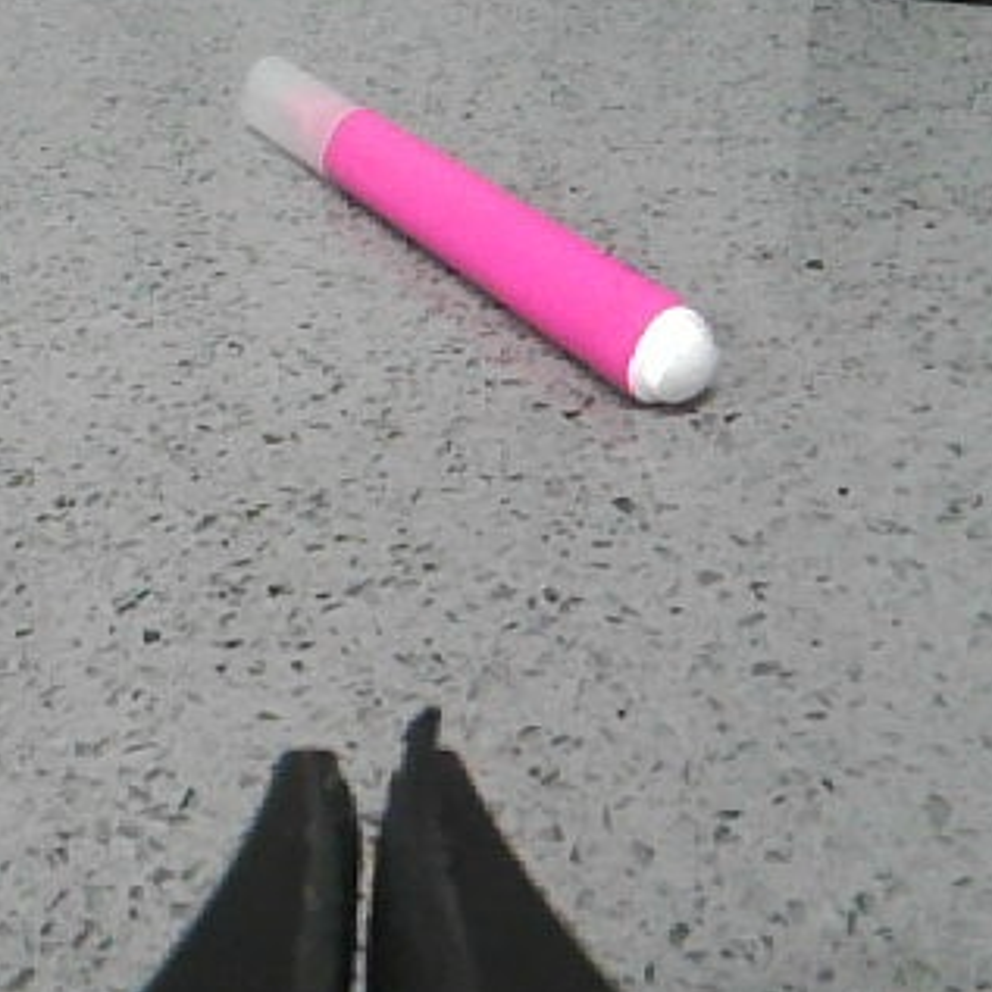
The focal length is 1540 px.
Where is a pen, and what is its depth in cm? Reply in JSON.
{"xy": [477, 239], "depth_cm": 25.7}
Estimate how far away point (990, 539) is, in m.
0.202
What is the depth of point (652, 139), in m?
0.307
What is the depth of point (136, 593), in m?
0.206
